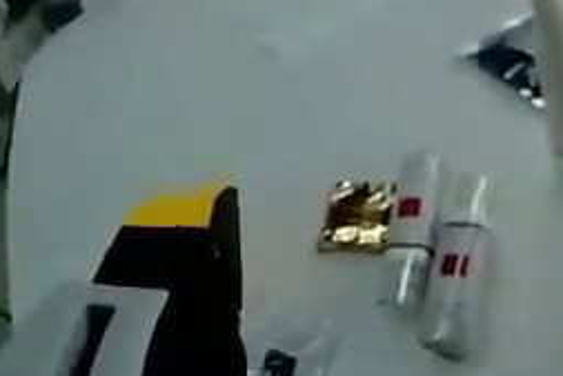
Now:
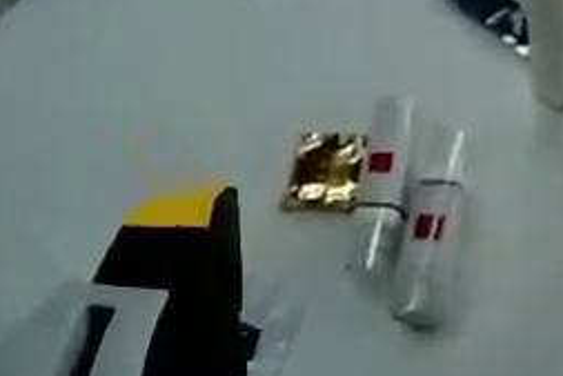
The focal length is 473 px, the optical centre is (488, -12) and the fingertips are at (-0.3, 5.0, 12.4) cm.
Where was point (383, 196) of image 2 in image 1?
[412, 238]
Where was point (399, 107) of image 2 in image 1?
[425, 161]
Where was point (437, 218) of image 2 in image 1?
[462, 257]
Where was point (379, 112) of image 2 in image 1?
[406, 165]
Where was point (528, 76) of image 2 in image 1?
[544, 128]
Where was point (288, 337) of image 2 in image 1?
[324, 364]
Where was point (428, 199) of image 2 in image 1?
[453, 240]
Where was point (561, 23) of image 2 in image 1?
out of view
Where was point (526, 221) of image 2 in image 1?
[544, 260]
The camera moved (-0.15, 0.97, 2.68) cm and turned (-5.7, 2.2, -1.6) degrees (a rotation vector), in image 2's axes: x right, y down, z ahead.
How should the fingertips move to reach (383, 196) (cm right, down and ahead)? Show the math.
Same point in image 1: (412, 238)
Lens distortion: too large to triangulate
Depth by eye ≈ 24.1 cm
Right of the camera ≈ -5.9 cm
Down from the camera ≈ 11.6 cm
From the fingertips = (right, down, depth) − fingertips = (-5.9, 11.6, 24.1) − (-0.3, 5.0, 12.4) = (-5.6, 6.6, 11.7) cm
Is that point where the fingertips would close? no
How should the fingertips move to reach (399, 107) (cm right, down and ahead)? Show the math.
Same point in image 1: (425, 161)
Lens distortion: small
With the camera's turn undone = (425, 161) rotated by (5.7, -2.2, 1.6) degrees = (405, 108)
Disparity in x = 405 − 399 = 6 px, too small to triangulate
Depth by eye ≈ 29.8 cm
Right of the camera ≈ -5.9 cm
Down from the camera ≈ 7.8 cm
From the fingertips = (right, down, depth) − fingertips = (-5.9, 7.8, 29.8) − (-0.3, 5.0, 12.4) = (-5.6, 2.8, 17.4) cm
Is that point where the fingertips would close? no
